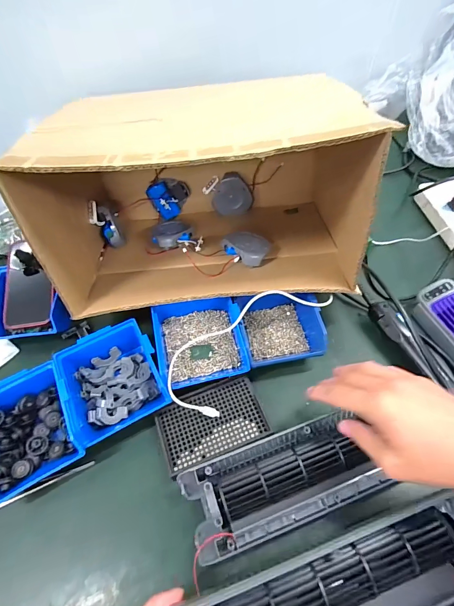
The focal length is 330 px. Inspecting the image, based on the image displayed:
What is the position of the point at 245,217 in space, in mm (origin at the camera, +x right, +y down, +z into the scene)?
(37, -171, 661)

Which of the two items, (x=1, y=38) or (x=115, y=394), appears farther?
(x=1, y=38)

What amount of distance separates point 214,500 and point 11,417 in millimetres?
295

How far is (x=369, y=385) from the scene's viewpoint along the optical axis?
12.12 inches

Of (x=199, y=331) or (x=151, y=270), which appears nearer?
(x=199, y=331)

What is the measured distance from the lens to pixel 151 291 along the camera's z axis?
0.52m

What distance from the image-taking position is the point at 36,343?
570 millimetres

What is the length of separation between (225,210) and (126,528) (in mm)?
541

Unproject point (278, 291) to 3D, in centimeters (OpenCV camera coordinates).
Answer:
(7.0, -1.5, 45.4)

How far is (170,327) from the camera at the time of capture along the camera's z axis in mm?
502

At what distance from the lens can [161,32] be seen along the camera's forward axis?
818mm

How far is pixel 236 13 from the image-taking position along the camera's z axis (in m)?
0.80

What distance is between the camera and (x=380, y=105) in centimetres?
85.3

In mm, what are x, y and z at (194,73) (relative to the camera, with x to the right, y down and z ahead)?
(-85, -601, 869)

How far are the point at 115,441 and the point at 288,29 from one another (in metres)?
0.95

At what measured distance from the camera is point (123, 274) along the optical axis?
565mm

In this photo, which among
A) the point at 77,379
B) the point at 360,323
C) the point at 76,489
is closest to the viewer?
the point at 76,489

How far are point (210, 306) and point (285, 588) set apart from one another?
1.098 feet

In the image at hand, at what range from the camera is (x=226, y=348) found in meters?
0.49

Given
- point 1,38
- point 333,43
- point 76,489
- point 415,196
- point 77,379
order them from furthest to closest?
1. point 1,38
2. point 333,43
3. point 415,196
4. point 77,379
5. point 76,489

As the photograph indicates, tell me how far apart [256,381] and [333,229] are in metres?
0.30

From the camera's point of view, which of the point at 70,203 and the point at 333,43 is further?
the point at 333,43

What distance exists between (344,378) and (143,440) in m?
0.27
